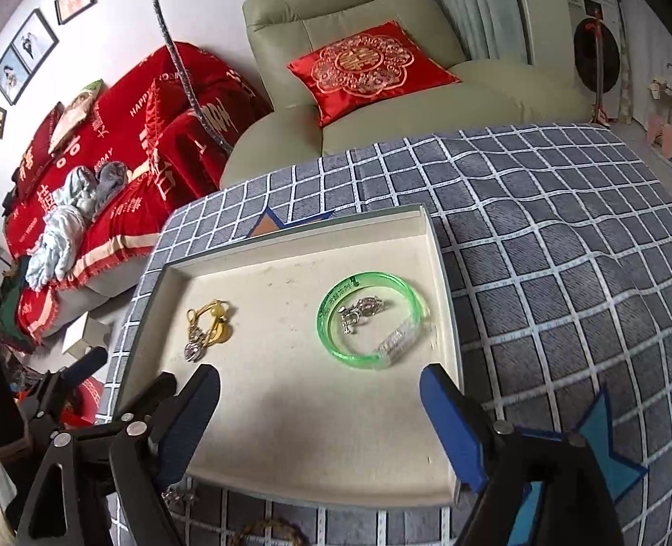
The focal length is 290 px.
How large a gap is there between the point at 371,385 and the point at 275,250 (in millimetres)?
156

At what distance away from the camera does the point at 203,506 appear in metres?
0.154

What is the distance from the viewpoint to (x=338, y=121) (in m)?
0.688

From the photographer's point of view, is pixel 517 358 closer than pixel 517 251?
Yes

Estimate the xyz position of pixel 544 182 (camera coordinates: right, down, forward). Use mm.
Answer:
(219, -98, 237)

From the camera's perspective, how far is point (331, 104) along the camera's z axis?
0.700m

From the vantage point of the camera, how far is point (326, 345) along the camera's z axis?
0.202 metres

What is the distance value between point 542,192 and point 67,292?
1.760 m

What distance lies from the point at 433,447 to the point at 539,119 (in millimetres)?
671

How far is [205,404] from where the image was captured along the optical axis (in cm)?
9.1

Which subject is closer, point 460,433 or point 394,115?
point 460,433

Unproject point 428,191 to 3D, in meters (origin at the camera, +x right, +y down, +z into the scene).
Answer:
(0.094, -0.083, 0.279)

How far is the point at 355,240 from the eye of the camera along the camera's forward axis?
25.6cm

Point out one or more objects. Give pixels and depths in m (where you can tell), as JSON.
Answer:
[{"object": "tray", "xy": [303, 418], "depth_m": 0.181}, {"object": "braided brown bracelet", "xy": [242, 543]}, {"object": "blue checked cloth", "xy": [540, 252], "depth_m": 0.197}, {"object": "green bangle", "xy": [322, 321]}]

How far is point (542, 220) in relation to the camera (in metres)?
0.211

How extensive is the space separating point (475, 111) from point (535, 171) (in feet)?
1.221

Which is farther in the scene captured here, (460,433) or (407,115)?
(407,115)

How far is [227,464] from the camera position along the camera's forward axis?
173 millimetres
